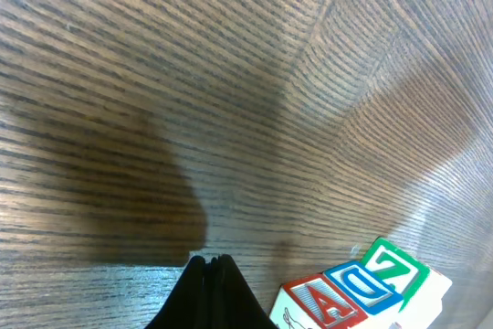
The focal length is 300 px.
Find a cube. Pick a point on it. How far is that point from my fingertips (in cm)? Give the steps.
Where the fingertips would meet: at (210, 270), depth ≈ 9.5 cm
Cube: at (313, 305), depth ≈ 13.1 cm
Ahead = object depth − fingertip depth = 13.1 − 9.5 = 3.6 cm
Right of the fingertips ≈ 4.5 cm
Down from the fingertips ≈ 2.8 cm
Straight-line distance = √(ahead² + right² + down²) = √(3.6² + 4.5² + 2.8²) = 6.4 cm
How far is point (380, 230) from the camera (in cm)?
17.3
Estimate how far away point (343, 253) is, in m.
0.160
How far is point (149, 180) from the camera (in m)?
0.080
